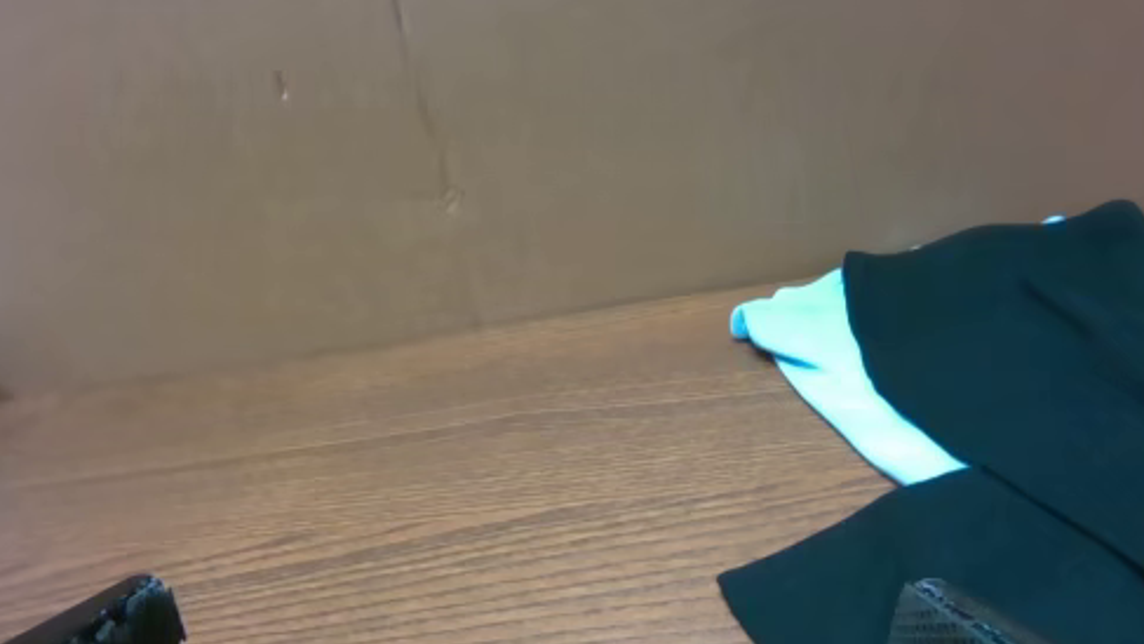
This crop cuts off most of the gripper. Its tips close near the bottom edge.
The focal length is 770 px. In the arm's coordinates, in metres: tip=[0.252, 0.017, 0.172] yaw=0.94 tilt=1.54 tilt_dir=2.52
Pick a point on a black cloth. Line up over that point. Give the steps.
Black cloth: pixel (1074, 344)
Spot straight below the gripper: below the picture
Gap right in the picture ≈ 0.256 m
Gap up in the picture ≈ 0.286 m
Picture right, in the arm's axes = (cos(yaw), sin(yaw)) = (cos(0.94), sin(0.94)) = (0.590, 0.808)
Picture up, in the arm's axes = (-sin(yaw), cos(yaw)) = (-0.808, 0.590)
Move = gap right × picture right + gap up × picture up = 0.256 × (0.590, 0.808) + 0.286 × (-0.808, 0.590) = (-0.080, 0.376) m
Target = tip + move = (0.252, 0.017) + (-0.080, 0.376) = (0.172, 0.393) m
Distance to move = √((-0.080)² + 0.376²) = 0.384 m
Lined up already (within 0.02 m)? 0.384 ≥ 0.02, so no
